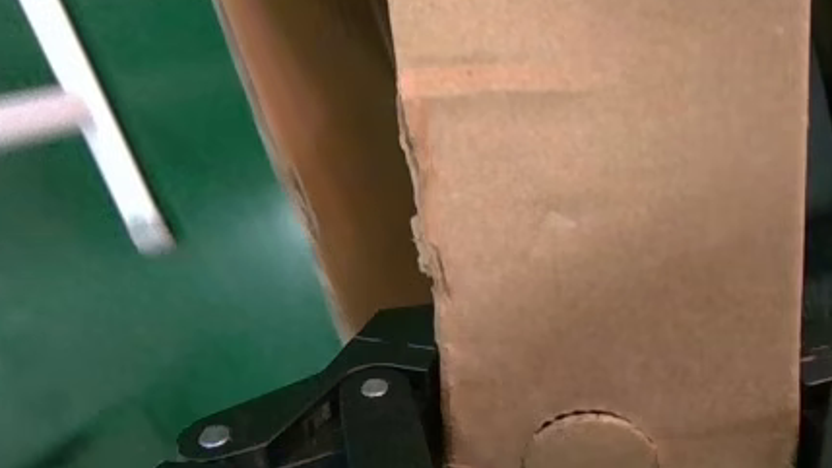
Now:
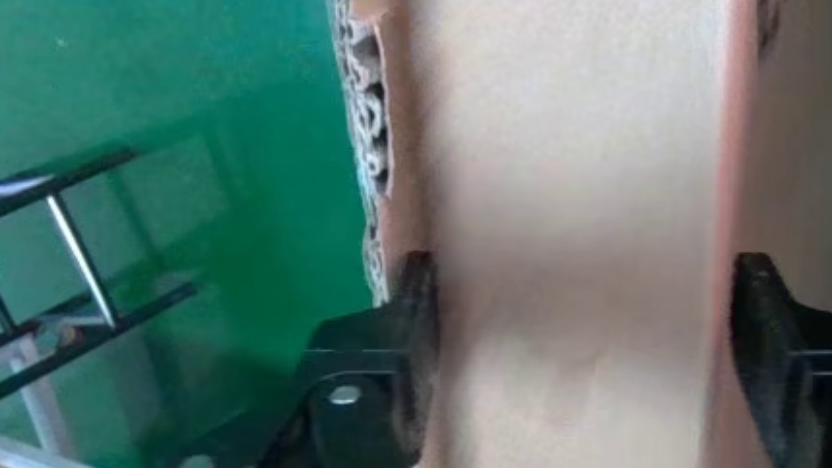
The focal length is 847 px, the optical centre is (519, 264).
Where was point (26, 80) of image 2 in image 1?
out of view
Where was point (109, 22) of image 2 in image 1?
[35, 332]
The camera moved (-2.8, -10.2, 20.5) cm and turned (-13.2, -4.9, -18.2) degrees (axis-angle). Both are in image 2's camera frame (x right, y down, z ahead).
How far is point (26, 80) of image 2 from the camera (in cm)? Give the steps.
Same point in image 1: out of view, so can't triangulate
Estimated depth ≈ 157.6 cm
